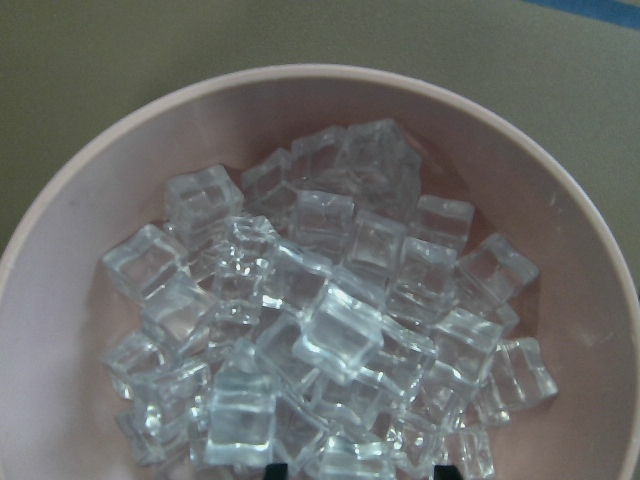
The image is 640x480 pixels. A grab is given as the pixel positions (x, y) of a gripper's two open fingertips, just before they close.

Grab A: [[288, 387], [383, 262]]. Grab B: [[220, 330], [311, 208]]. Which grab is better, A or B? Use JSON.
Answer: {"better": "A", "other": "misses"}

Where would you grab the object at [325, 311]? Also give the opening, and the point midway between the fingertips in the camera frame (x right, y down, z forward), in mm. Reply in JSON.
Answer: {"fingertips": [[296, 381], [374, 269]], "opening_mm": 51, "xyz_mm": [5, 32, 171]}

